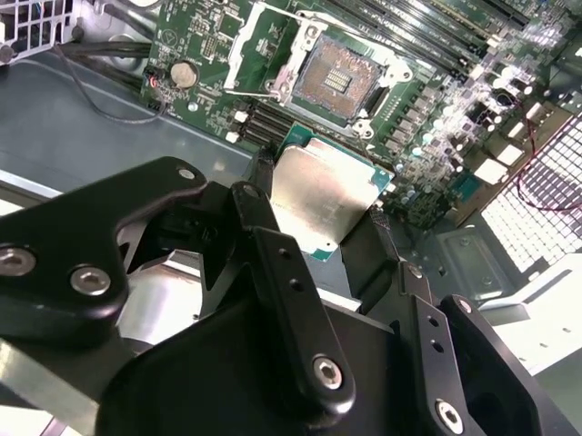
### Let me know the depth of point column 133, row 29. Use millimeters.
288 millimeters

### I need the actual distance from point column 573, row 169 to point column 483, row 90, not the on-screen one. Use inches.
3.5 inches

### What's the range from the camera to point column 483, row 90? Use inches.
11.5 inches

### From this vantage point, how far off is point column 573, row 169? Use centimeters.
25.7 centimeters

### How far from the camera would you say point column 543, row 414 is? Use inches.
3.2 inches

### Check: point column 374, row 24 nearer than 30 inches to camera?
yep

